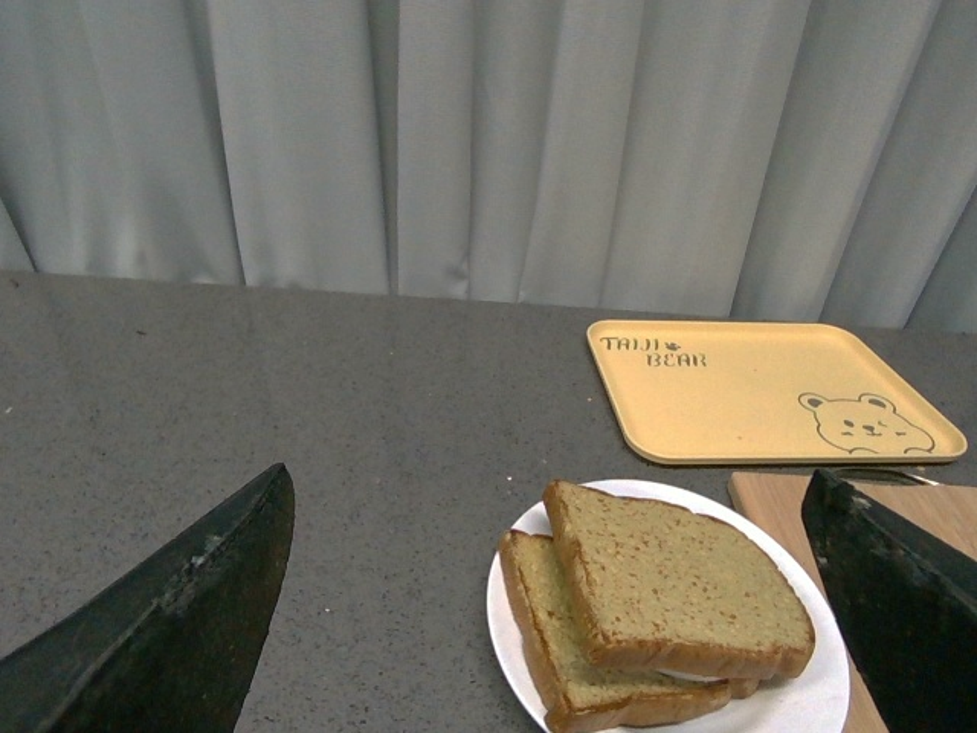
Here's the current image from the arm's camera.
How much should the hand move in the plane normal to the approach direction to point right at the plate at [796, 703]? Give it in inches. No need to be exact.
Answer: Right: 6 inches / down: 9 inches
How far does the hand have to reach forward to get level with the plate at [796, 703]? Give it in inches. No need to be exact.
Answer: ~4 inches
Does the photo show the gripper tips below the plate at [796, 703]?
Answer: No
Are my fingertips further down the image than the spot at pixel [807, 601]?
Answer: No
